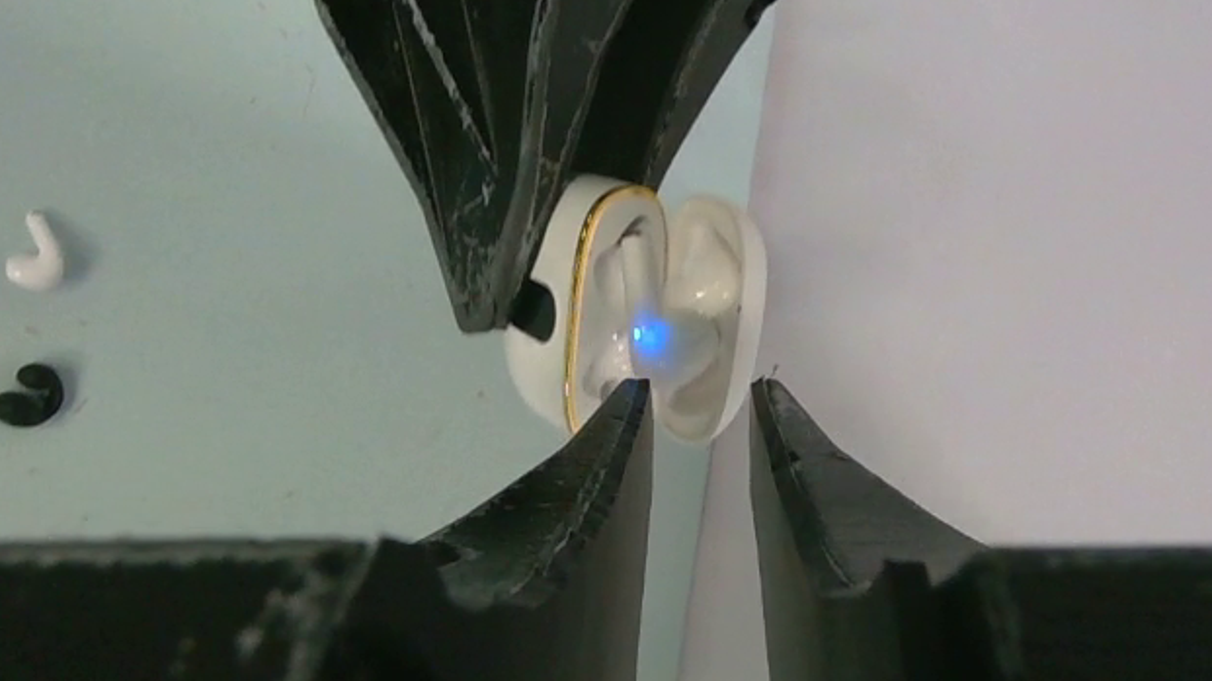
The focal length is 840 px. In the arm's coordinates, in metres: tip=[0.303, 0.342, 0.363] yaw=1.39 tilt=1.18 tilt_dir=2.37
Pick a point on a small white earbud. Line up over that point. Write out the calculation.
Small white earbud: pixel (32, 270)
Spot straight below the gripper: (544, 379)
Gap right in the image ~ -0.009 m
Gap up in the image ~ 0.026 m
Image right, in the arm's axes = (cos(yaw), sin(yaw)) = (cos(1.39), sin(1.39)) = (0.180, 0.984)
Image up, in the arm's axes = (-sin(yaw), cos(yaw)) = (-0.984, 0.180)
Move = gap right * image right + gap up * image up = -0.009 * (0.180, 0.984) + 0.026 * (-0.984, 0.180) = (-0.027, -0.004) m
New position = tip + move = (0.303, 0.342) + (-0.027, -0.004) = (0.276, 0.338) m
Distance to move = sqrt((-0.027)**2 + (-0.004)**2) = 0.027 m
Lined up to begin with (within 0.02 m)? 0.027 >= 0.02, so no
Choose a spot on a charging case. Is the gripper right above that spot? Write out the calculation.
Charging case: pixel (699, 244)
Spot straight below the gripper: (544, 379)
Gap right in the image ~ 0.015 m
Gap up in the image ~ 0.027 m
Image right, in the arm's axes = (cos(yaw), sin(yaw)) = (cos(1.39), sin(1.39)) = (0.180, 0.984)
Image up, in the arm's axes = (-sin(yaw), cos(yaw)) = (-0.984, 0.180)
Move = gap right * image right + gap up * image up = 0.015 * (0.180, 0.984) + 0.027 * (-0.984, 0.180) = (-0.024, 0.020) m
New position = tip + move = (0.303, 0.342) + (-0.024, 0.020) = (0.279, 0.362) m
Distance to move = sqrt((-0.024)**2 + 0.020**2) = 0.031 m
Lined up (within 0.02 m)? 0.031 >= 0.02, so no
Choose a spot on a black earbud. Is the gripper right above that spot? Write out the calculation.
Black earbud: pixel (22, 410)
Spot straight below the gripper: (544, 379)
Gap right in the image ~ -0.014 m
Gap up in the image ~ -0.031 m
Image right, in the arm's axes = (cos(yaw), sin(yaw)) = (cos(1.39), sin(1.39)) = (0.180, 0.984)
Image up, in the arm's axes = (-sin(yaw), cos(yaw)) = (-0.984, 0.180)
Move = gap right * image right + gap up * image up = -0.014 * (0.180, 0.984) + (-0.031) * (-0.984, 0.180) = (0.028, -0.019) m
New position = tip + move = (0.303, 0.342) + (0.028, -0.019) = (0.331, 0.323) m
Distance to move = sqrt(0.028**2 + (-0.019)**2) = 0.034 m
Lined up (within 0.02 m)? 0.034 >= 0.02, so no
